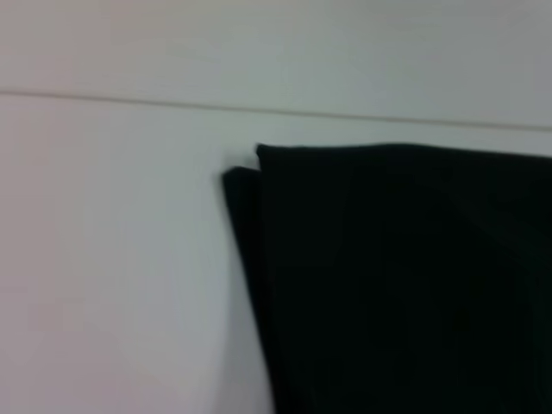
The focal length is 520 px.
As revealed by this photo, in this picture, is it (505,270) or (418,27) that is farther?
(418,27)

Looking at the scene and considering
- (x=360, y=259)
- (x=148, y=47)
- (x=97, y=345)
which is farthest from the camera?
(x=148, y=47)

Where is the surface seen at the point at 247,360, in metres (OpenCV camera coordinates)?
(-0.010, 0.066, 0.230)

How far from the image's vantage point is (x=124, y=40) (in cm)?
34.0

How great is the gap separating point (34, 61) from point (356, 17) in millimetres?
254

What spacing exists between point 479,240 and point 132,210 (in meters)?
0.19

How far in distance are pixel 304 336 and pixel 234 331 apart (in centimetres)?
3.2

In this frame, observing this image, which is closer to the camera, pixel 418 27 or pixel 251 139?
pixel 251 139

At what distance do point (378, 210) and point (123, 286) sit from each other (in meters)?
0.15

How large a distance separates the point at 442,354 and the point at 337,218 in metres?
0.09

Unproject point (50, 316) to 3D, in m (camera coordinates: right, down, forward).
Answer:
(-0.091, 0.044, 0.219)

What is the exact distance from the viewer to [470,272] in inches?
11.23

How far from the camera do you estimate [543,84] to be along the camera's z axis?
1.483 feet

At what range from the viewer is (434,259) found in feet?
0.94

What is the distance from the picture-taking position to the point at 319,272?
26.1 centimetres

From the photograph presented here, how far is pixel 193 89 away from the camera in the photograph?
32.8cm

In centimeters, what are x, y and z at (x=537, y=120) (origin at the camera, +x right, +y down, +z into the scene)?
(20.8, -7.0, 41.2)

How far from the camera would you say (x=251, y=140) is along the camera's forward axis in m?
0.31

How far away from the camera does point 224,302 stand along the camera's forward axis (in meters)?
0.24

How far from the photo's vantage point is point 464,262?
0.29 metres

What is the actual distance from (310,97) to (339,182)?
8.0cm

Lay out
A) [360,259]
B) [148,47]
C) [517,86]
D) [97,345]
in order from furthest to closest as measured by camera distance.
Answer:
[517,86]
[148,47]
[360,259]
[97,345]

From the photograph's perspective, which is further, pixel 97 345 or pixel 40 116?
pixel 40 116
